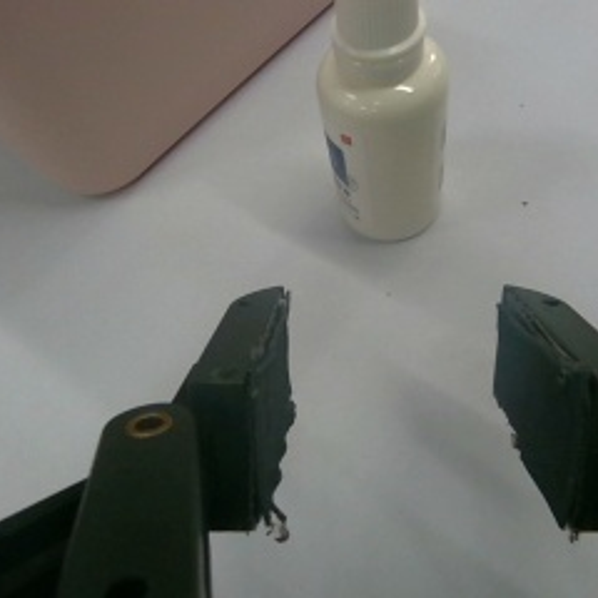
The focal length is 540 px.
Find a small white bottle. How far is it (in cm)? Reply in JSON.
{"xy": [382, 68], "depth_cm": 11.4}
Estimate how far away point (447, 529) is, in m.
0.13
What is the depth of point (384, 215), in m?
0.15
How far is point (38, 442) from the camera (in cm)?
14.9
